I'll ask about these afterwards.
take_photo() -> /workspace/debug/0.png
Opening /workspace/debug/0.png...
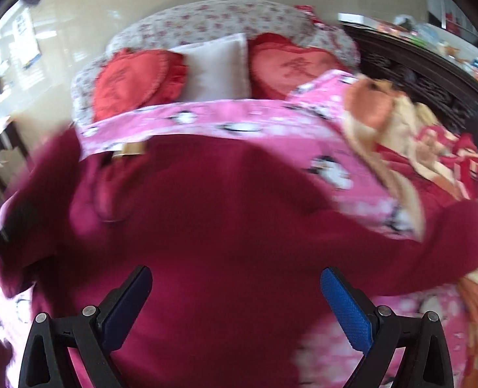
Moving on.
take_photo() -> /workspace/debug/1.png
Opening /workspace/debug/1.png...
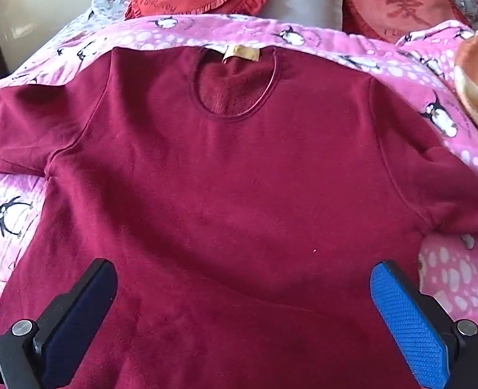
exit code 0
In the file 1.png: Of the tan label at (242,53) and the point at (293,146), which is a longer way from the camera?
The tan label at (242,53)
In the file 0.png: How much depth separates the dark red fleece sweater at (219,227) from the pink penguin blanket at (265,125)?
7.5 centimeters
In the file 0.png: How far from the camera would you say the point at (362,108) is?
26.6 centimeters
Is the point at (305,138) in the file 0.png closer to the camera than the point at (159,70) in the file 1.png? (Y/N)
Y
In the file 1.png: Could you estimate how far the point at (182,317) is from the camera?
19.9 centimeters
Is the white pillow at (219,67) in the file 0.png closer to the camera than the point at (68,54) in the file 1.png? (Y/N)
N
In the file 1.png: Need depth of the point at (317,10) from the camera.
65.1 centimeters
